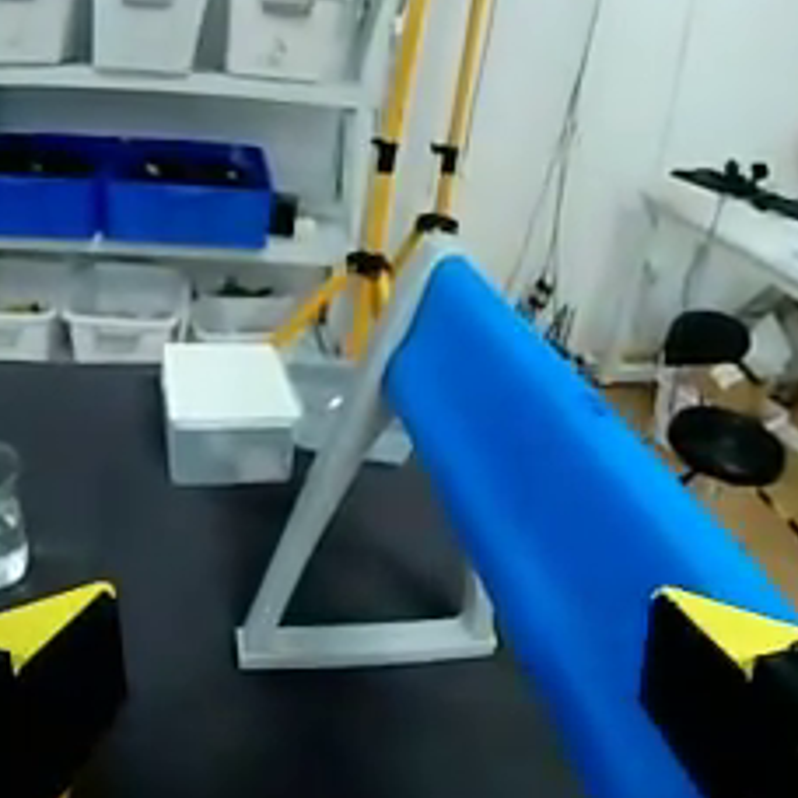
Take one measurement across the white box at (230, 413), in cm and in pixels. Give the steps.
True span ≈ 10.7 cm
Edge pixels: (166, 413), (302, 413)
Apparent span = 302 - 166 = 136 px
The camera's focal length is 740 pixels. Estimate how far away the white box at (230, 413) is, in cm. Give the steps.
Depth = focal length · true span / apparent span = 740 · 10.7 / 136 = 58.2 cm
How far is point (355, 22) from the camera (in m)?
2.086
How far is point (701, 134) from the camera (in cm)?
269.7
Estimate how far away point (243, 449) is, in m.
0.573
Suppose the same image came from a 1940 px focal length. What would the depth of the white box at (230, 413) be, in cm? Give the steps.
Depth = focal length · true span / apparent span = 1940 · 10.7 / 136 = 152.6 cm
